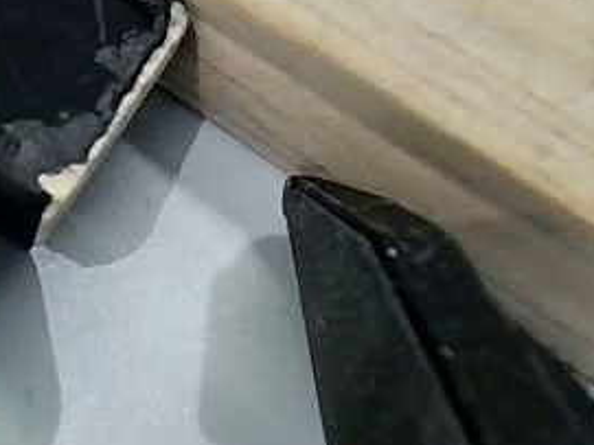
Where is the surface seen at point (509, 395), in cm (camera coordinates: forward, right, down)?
(6.2, 1.7, 1.4)

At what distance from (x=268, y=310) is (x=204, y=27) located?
1.77 inches

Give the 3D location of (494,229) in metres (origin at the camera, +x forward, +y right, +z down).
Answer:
(0.090, 0.024, 0.000)

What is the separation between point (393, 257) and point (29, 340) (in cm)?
5.7

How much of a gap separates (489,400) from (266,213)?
0.187 ft

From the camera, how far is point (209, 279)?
0.106 metres

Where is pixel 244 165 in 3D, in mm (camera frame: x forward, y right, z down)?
(113, -9, -10)

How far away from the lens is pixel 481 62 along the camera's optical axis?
8.6 centimetres

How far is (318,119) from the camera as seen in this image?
91mm

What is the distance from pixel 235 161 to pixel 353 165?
0.027 meters

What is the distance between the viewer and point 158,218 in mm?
107

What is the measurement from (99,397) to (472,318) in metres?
0.056

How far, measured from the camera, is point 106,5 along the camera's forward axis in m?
0.083

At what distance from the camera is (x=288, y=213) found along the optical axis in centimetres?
9.1

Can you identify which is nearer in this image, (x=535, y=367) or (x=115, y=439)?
(x=535, y=367)

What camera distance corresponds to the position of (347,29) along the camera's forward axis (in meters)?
0.082

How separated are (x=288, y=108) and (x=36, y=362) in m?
0.053

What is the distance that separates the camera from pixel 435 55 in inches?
3.33

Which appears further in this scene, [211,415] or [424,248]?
[211,415]

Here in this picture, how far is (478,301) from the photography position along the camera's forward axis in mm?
69
